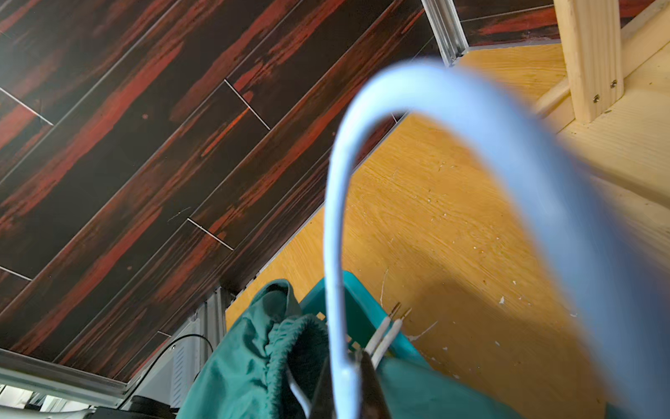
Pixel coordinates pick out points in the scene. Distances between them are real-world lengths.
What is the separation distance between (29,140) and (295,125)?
0.41 metres

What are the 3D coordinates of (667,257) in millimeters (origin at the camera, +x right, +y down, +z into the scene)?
(249, 34, 206)

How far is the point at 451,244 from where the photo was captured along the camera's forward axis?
34.3 cm

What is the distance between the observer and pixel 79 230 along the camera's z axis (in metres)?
0.50

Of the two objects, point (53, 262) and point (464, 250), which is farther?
point (53, 262)

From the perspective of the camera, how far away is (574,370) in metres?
0.21

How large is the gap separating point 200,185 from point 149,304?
0.866ft

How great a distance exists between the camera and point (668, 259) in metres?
0.21

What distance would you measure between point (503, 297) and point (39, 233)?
2.252 ft

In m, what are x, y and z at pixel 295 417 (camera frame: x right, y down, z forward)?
(-0.019, 0.095, 0.138)

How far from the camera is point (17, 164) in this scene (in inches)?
17.11

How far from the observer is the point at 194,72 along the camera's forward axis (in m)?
0.48

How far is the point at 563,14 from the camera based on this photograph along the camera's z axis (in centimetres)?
25.4

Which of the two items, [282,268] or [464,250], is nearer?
[464,250]

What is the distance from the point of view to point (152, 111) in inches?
18.69

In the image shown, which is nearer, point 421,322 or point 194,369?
point 421,322

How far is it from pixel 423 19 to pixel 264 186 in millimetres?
480
